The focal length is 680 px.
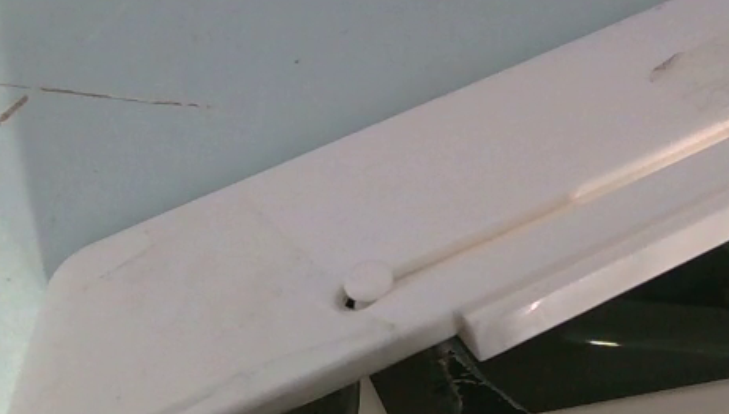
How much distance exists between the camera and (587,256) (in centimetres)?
8.2

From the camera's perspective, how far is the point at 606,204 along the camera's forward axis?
0.295ft

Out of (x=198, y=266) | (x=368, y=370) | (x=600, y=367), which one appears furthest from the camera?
(x=600, y=367)

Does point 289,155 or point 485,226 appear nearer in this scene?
point 485,226

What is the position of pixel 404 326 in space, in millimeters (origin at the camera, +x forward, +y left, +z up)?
(81, -5, -14)

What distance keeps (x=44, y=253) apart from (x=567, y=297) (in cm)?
9.2

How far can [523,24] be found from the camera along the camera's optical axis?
0.433 feet

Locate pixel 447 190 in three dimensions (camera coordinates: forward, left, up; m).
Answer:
(0.103, -0.013, 0.002)

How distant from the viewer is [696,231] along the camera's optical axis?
0.081 meters

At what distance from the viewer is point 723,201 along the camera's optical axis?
83 mm

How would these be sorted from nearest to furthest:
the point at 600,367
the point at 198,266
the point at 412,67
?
the point at 198,266
the point at 412,67
the point at 600,367

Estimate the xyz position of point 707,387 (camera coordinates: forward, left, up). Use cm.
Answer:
(15.2, -8.0, -4.2)

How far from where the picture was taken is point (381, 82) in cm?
12.8

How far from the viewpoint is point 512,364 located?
146 mm

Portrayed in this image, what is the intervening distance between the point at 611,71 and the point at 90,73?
8.7cm

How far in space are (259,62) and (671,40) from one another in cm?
7.3

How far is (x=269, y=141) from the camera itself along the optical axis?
0.127 metres

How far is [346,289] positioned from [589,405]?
95 millimetres

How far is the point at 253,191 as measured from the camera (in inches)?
4.80

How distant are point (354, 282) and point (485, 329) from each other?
20mm

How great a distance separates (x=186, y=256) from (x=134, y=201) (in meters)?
0.020

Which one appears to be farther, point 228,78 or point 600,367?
point 600,367

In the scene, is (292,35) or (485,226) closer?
(485,226)
